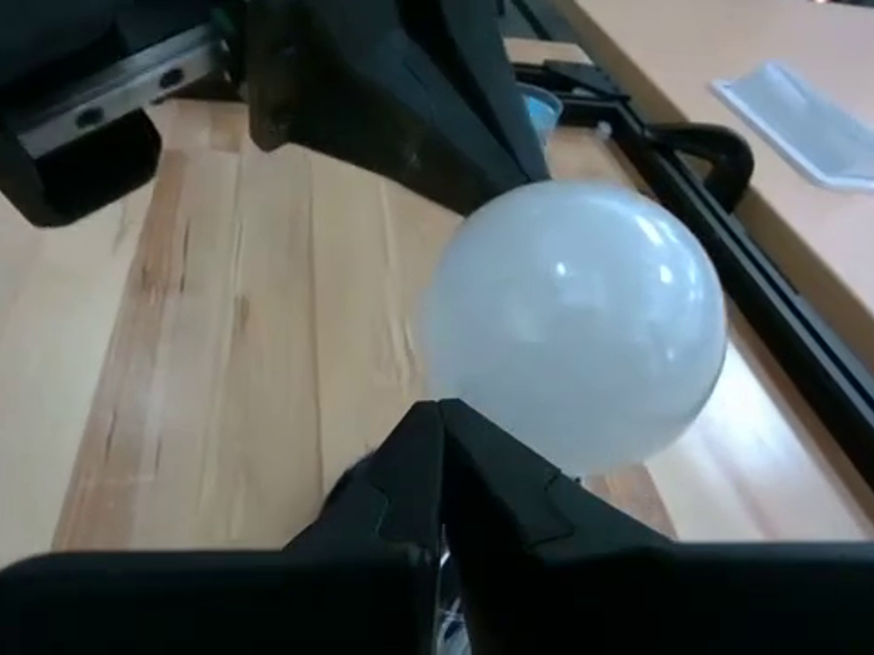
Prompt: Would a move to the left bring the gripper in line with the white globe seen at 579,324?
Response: No.

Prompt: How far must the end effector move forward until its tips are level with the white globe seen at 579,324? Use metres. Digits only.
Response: 0.011

